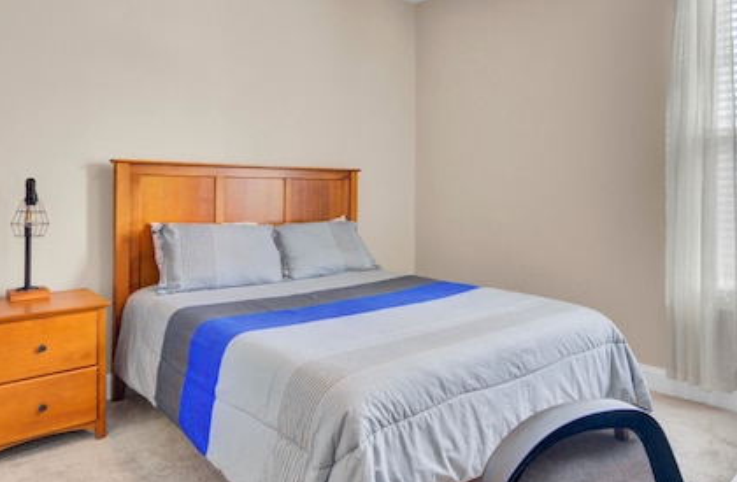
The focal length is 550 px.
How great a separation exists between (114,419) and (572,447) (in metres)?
2.18

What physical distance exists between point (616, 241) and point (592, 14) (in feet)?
4.58

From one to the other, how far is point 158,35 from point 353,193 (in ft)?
5.24

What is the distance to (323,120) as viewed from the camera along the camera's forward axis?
3932mm

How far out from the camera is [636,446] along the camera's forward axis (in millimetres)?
2330

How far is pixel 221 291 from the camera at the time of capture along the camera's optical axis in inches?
114

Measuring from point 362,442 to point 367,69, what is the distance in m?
3.20

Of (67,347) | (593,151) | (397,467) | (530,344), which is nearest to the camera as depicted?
(397,467)

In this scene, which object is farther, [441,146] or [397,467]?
[441,146]

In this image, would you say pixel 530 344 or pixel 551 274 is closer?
pixel 530 344

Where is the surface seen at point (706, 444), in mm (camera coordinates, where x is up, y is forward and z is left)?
(-912, 2367, -1519)

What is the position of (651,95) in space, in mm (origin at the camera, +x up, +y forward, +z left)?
(824, 2875, -1607)

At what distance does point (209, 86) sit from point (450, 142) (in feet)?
5.82

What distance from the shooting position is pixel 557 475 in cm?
213

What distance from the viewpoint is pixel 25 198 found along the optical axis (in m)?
2.78

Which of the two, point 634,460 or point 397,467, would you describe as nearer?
point 397,467

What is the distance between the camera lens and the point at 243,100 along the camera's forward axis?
354 cm

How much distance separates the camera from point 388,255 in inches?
172

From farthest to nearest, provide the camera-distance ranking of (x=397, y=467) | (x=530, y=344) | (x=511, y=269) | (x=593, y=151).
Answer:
1. (x=511, y=269)
2. (x=593, y=151)
3. (x=530, y=344)
4. (x=397, y=467)

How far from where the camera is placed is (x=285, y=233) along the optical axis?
3.37 metres

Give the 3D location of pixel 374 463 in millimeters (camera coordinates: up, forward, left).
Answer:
(-608, 1564, -25)

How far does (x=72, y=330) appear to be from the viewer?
8.49 ft

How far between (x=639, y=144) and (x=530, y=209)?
855 millimetres
